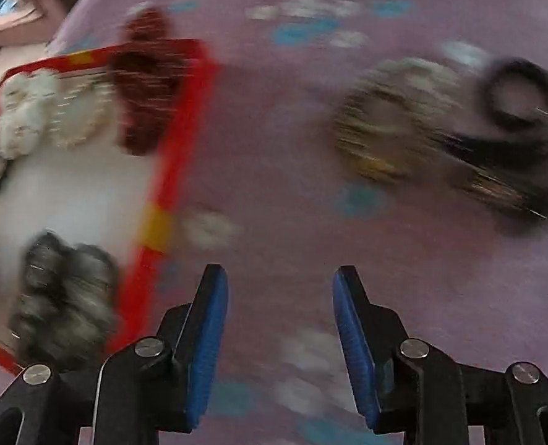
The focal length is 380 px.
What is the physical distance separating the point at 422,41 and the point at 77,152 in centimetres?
27.7

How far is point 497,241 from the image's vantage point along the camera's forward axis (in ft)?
0.580

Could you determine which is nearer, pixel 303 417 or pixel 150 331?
pixel 303 417

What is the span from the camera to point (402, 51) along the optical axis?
22.6cm

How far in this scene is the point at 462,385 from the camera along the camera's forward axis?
0.064m

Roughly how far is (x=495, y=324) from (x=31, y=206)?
33.9 centimetres

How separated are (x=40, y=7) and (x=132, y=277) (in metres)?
1.970

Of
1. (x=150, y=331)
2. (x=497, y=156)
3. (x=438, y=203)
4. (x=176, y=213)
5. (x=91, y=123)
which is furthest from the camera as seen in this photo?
(x=91, y=123)

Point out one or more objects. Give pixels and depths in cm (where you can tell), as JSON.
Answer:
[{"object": "tray", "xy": [167, 183], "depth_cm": 23.0}, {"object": "black ring", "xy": [523, 94]}, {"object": "grey furry scrunchie", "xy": [65, 295], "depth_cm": 19.1}, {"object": "patterned scrunchie", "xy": [393, 128], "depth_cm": 21.3}]

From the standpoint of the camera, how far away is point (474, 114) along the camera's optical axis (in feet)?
0.655

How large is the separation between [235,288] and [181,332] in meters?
0.129

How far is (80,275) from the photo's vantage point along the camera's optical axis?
7.72 inches

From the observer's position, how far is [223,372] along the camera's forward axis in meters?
0.201

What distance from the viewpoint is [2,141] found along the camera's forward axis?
0.886 feet

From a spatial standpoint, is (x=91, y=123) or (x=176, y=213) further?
(x=91, y=123)

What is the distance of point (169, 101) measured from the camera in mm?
219

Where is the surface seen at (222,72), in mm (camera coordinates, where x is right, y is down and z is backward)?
(-39, -112, -267)

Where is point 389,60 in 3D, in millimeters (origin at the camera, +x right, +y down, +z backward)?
(78, -106, -228)
